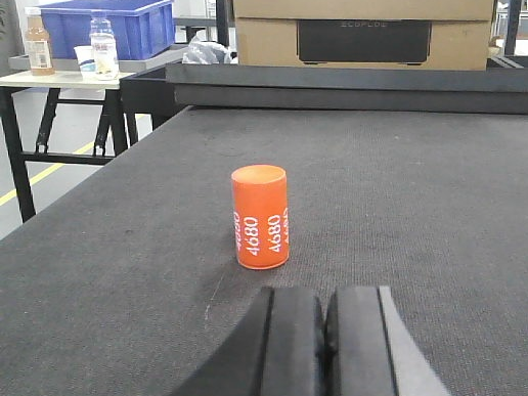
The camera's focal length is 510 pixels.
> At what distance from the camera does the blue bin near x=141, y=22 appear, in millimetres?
around 1531 mm
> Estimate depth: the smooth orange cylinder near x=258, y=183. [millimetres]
around 397 mm
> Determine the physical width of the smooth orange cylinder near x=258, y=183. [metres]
around 0.045 m
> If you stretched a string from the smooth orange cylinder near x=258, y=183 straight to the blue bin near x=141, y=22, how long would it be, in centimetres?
around 132.1 cm
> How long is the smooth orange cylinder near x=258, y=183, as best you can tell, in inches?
around 3.5 in
